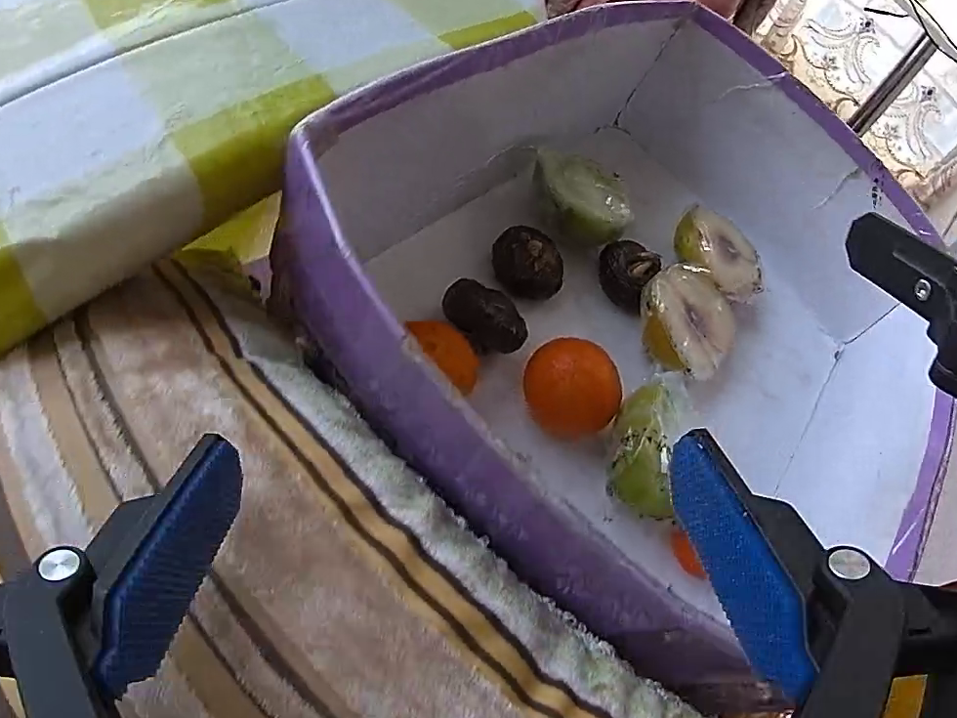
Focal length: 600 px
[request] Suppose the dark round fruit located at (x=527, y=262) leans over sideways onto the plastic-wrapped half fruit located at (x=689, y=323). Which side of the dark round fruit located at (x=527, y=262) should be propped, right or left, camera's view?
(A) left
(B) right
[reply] B
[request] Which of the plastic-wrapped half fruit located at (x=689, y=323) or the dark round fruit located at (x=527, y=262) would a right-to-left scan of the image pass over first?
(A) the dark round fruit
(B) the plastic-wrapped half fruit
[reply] B
